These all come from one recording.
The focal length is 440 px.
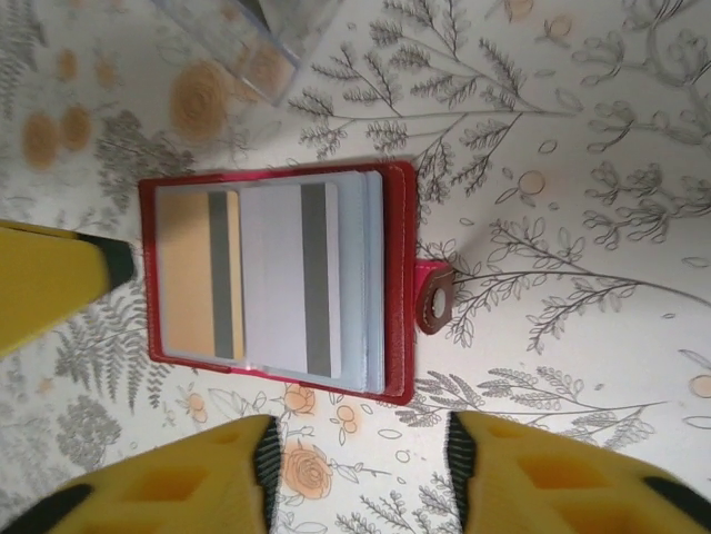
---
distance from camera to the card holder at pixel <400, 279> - 7.1in
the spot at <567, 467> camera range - 2.8in
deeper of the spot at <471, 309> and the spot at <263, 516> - The spot at <471, 309>
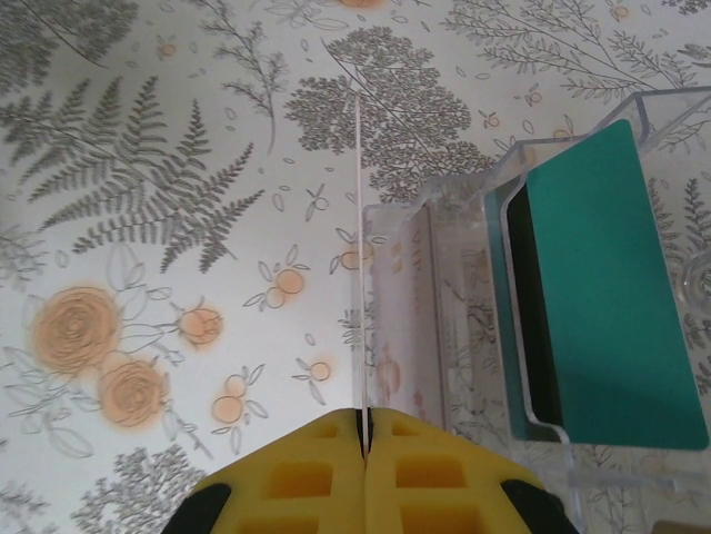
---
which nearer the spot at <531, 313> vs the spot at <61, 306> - The spot at <531, 313>
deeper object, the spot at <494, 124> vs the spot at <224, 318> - The spot at <494, 124>
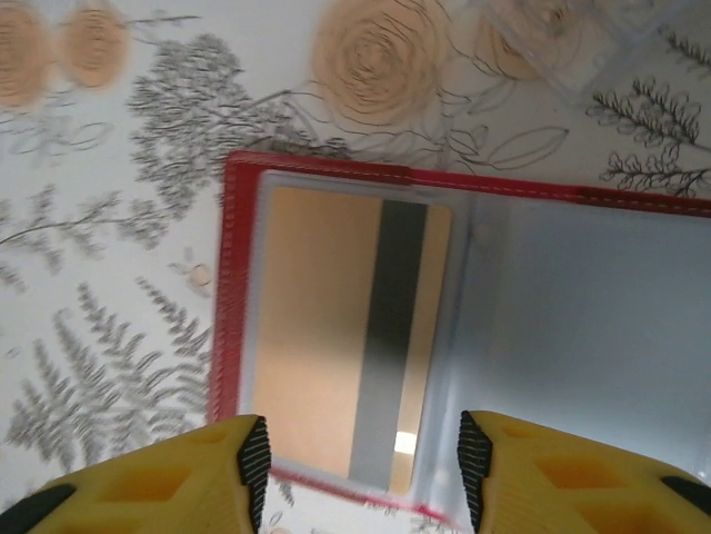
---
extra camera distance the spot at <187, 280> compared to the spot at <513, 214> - 1.6in
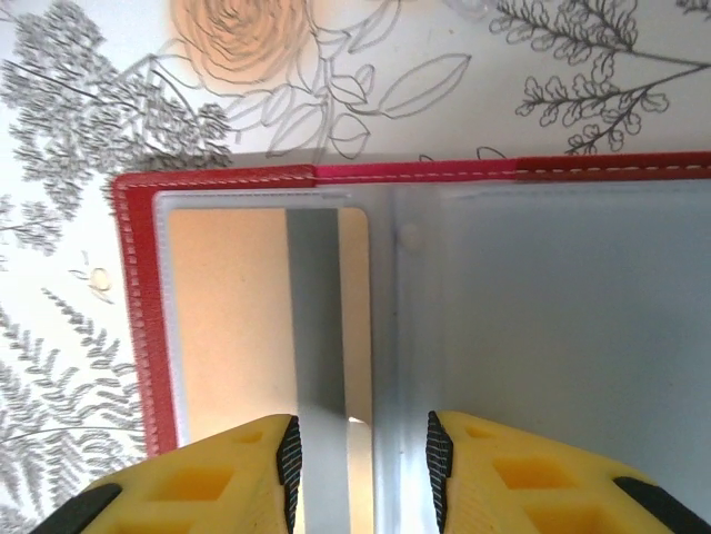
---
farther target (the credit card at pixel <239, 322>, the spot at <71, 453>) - The spot at <71, 453>
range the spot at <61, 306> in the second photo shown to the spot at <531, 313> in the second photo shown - 7.9in
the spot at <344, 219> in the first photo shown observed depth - 7.3in
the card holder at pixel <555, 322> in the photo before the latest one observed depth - 4.3in
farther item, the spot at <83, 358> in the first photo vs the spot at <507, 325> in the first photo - The spot at <83, 358> in the first photo
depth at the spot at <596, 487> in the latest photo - 2.4in
